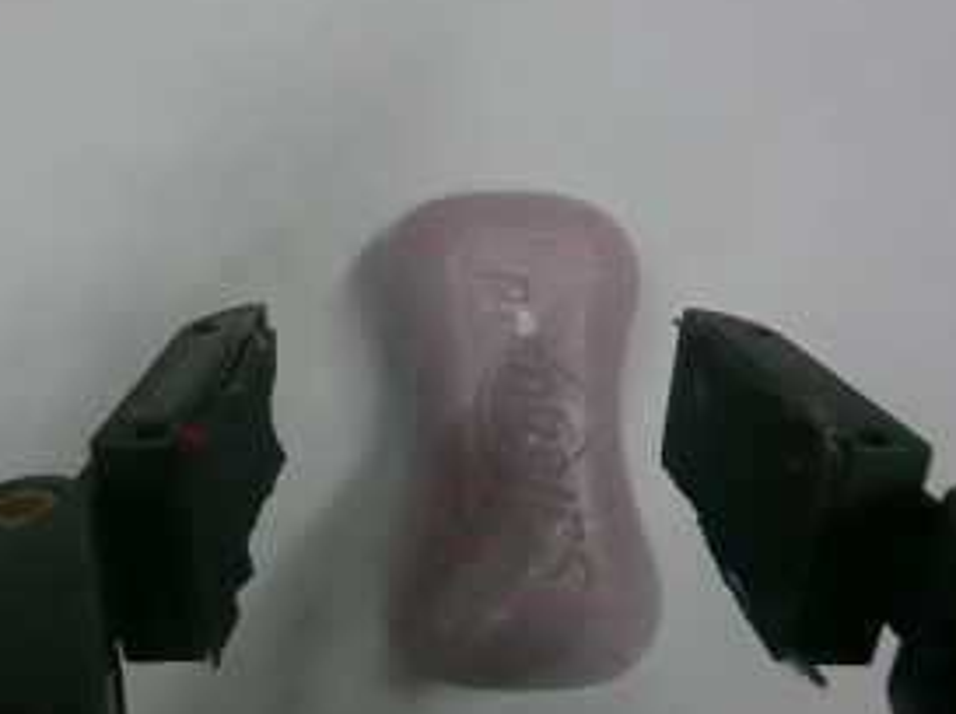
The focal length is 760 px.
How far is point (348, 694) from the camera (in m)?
0.152
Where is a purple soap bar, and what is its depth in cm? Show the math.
Location: (523, 610)
Endpoints: (519, 193), (524, 687)
Apparent size = √((524 − 519)² + (687 − 193)²) = 494 px
True size ≈ 9.0 cm
Distance = focal length × true size ÷ apparent size = 760 × 9.0 ÷ 494 = 13.8 cm
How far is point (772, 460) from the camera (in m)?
0.081
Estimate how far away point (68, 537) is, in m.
0.065
